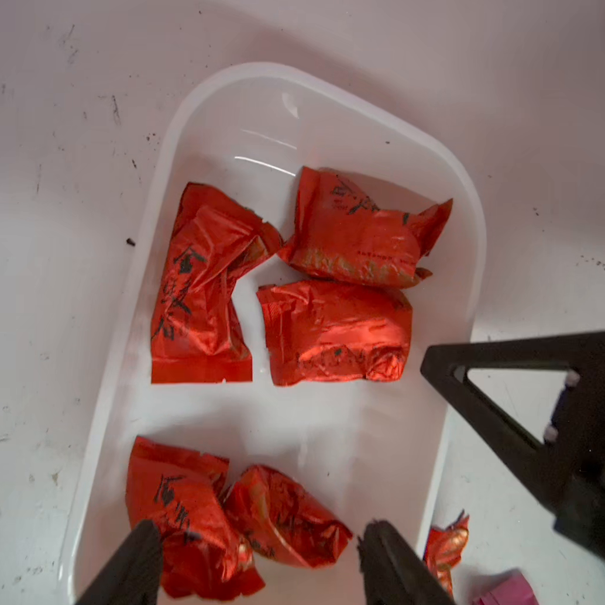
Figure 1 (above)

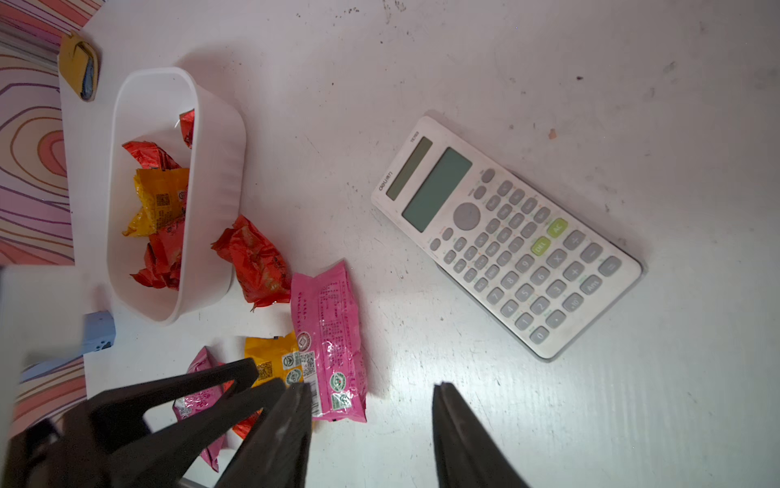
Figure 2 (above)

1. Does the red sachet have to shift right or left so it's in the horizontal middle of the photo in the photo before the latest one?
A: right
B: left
A: right
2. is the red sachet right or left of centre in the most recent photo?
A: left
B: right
A: left
